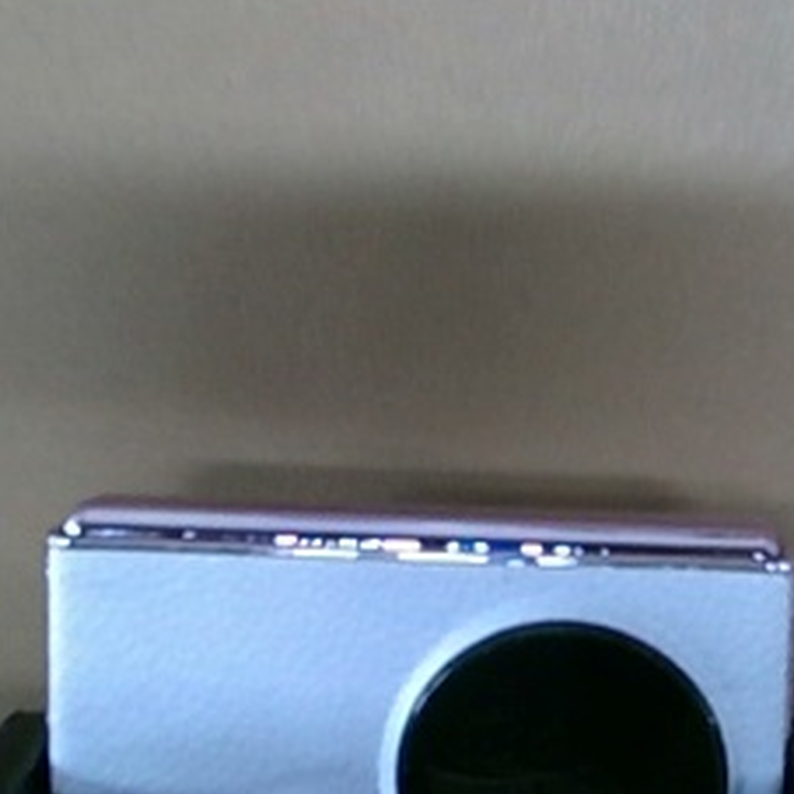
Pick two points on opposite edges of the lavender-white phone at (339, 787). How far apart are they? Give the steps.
True size ≈ 7.0 cm
Edges: (54, 787), (781, 787)
Size in the image = 781 - 54 = 727 px
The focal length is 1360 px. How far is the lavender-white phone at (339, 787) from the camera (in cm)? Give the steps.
Depth = focal length × true size / size in the image = 1360 × 7.0 / 727 = 13.1 cm
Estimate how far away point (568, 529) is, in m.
0.131
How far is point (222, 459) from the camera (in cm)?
17.1
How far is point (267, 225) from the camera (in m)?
0.167
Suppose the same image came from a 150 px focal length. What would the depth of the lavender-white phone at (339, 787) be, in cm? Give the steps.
Depth = focal length × true size / size in the image = 150 × 7.0 / 727 = 1.4 cm
